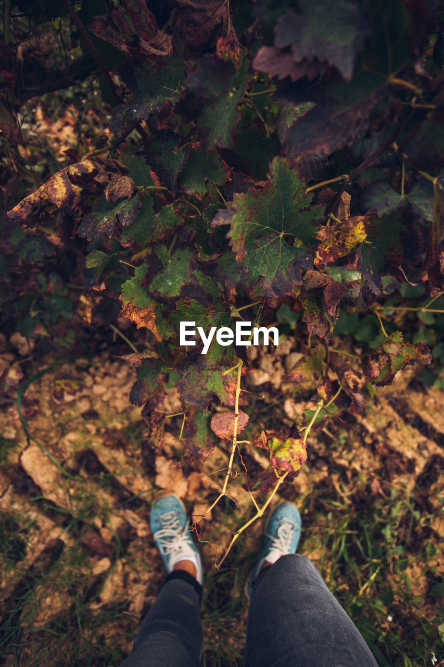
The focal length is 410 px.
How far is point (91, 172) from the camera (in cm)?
50.9
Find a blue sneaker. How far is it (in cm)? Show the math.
Location: (277, 538)
Opposite edges: (247, 597), (294, 505)
Apparent size = √((294 − 247)² + (597 − 505)²) = 103 px
Real size ≈ 22.2 cm
Depth = focal length × real size ÷ apparent size = 410 × 22.2 ÷ 103 = 88.4 cm
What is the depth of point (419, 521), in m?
0.857
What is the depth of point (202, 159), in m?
0.495
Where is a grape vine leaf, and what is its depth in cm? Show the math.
Location: (273, 231)
Opposite edges: (267, 297), (277, 157)
Apparent size = √((277 − 267)² + (297 − 157)²) = 140 px
Real size ≈ 15.4 cm
Depth = focal length × real size ÷ apparent size = 410 × 15.4 ÷ 140 = 45.1 cm
